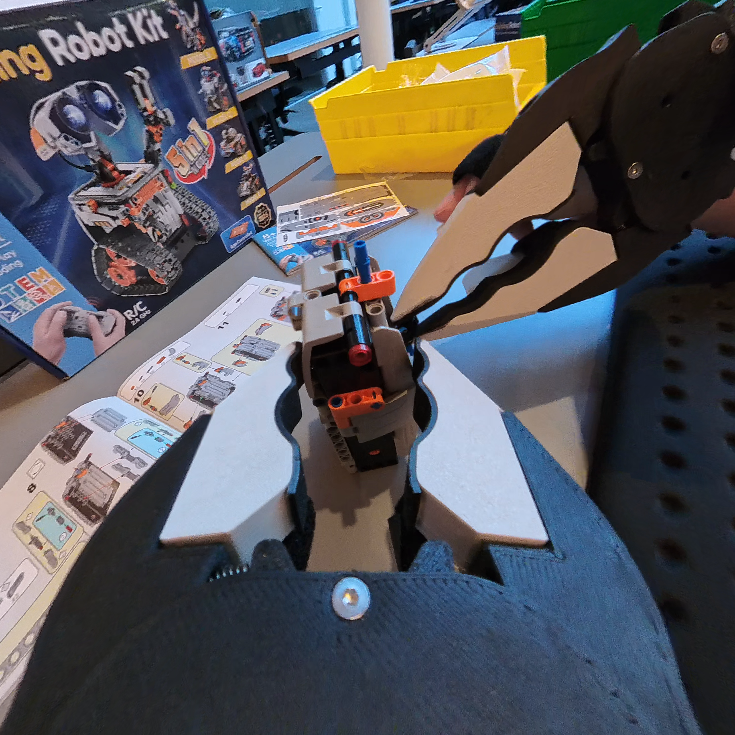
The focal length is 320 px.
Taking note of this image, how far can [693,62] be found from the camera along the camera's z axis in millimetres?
122

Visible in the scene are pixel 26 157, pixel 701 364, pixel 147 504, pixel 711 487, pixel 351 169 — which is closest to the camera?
pixel 147 504

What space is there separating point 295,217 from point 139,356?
0.275 metres

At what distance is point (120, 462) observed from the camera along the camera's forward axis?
210 millimetres

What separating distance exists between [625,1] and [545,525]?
77.9 centimetres

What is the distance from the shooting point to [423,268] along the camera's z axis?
15.0 centimetres

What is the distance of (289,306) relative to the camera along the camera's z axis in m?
0.131

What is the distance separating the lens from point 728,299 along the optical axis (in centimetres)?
21.3

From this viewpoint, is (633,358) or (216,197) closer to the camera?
(633,358)

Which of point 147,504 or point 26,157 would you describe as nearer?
point 147,504

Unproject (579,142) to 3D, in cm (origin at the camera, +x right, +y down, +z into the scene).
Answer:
(8.4, -8.9, 13.2)

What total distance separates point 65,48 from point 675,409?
469 millimetres

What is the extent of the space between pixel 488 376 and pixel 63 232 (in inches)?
14.35

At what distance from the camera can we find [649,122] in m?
0.128

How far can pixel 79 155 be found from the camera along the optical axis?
263 millimetres

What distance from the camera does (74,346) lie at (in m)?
0.300

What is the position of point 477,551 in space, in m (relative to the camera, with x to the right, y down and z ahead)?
(0.021, 0.036, 0.063)

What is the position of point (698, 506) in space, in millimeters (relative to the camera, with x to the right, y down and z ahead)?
(142, 60, 141)

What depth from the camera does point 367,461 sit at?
7.36 inches

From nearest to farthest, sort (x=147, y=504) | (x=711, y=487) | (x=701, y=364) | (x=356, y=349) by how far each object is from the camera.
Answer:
(x=147, y=504) → (x=356, y=349) → (x=711, y=487) → (x=701, y=364)

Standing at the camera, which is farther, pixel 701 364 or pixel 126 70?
pixel 126 70

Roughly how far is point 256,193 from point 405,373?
39.6cm

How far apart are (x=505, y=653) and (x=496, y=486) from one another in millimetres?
32
